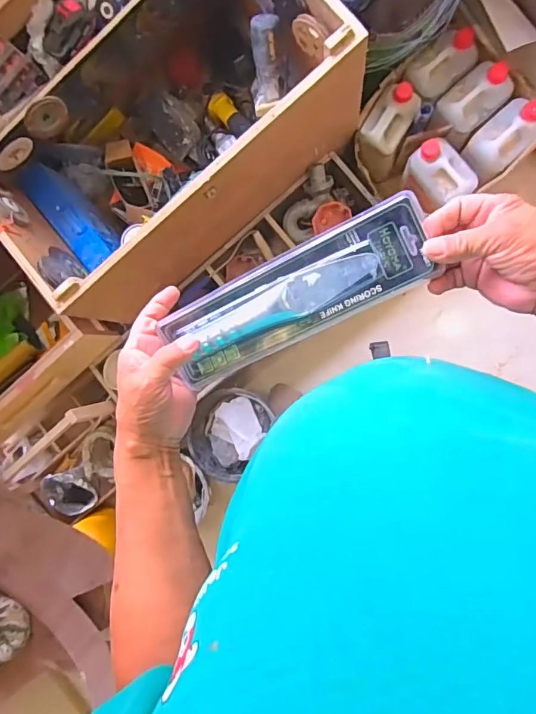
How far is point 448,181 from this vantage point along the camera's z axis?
114.2 centimetres

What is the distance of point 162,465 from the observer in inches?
17.17

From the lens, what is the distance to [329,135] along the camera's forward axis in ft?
3.578

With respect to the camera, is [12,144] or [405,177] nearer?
[12,144]

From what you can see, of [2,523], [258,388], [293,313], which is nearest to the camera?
[293,313]

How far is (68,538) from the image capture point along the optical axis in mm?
1180

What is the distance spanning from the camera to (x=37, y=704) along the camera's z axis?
1247 mm

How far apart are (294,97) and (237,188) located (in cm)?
21.8

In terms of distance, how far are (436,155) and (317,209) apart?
322 mm

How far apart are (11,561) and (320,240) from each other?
1217mm

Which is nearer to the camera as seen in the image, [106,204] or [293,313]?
[293,313]

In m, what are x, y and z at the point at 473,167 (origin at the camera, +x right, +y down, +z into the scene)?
(0.535, -0.493, 1.177)

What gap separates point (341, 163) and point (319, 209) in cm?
15.2

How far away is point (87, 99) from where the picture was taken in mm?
1068

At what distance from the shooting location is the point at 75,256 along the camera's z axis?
1.183 m

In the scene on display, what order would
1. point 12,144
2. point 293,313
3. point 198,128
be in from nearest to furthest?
point 293,313, point 12,144, point 198,128

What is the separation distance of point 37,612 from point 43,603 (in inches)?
0.92

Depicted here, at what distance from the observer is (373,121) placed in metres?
1.174

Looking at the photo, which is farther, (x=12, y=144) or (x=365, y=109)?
(x=365, y=109)

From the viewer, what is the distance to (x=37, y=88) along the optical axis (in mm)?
1037

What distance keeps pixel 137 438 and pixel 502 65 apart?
1.263 meters

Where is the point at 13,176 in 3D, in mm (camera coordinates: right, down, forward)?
(-622, -442, 1106)

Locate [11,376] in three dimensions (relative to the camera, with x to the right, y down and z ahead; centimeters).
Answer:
(-67.7, 5.3, 119.6)
